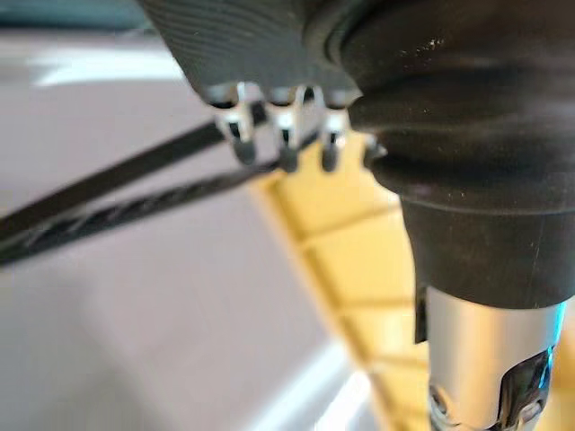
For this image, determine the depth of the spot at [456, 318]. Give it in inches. Roughly 3.0 inches
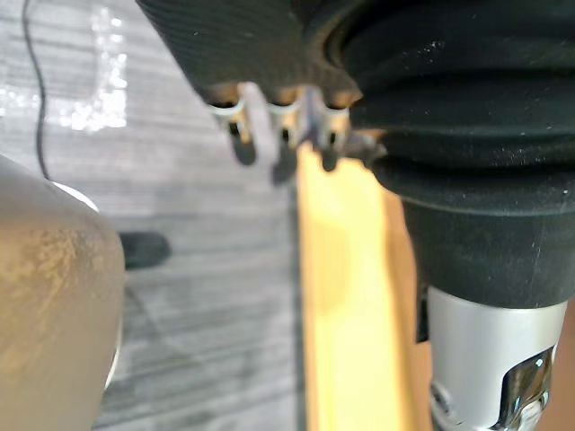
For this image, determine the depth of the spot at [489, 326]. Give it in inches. Roughly 2.5 inches
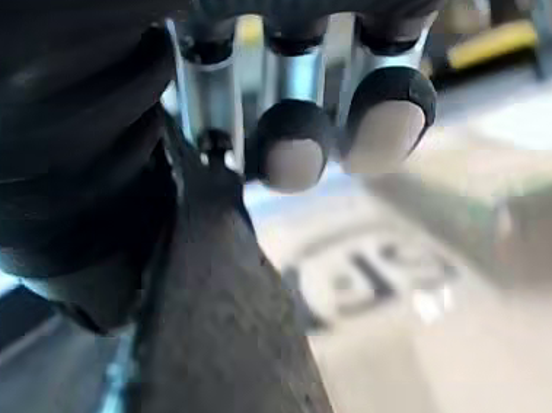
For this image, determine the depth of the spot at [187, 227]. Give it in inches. Roughly 2.9 inches
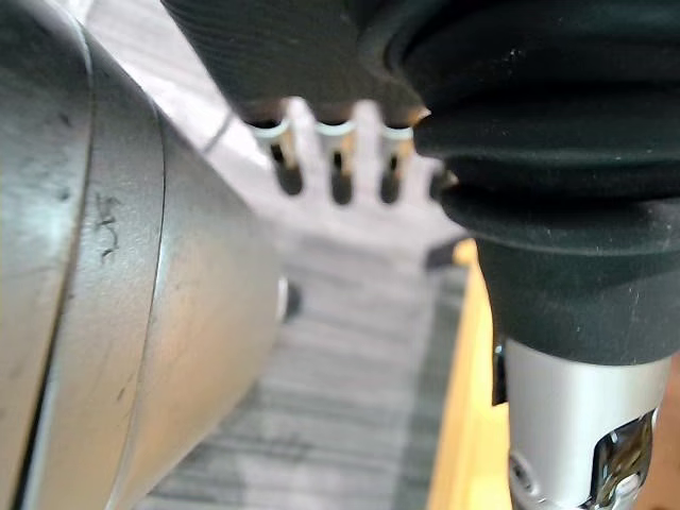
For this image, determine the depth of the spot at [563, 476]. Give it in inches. Roughly 2.6 inches
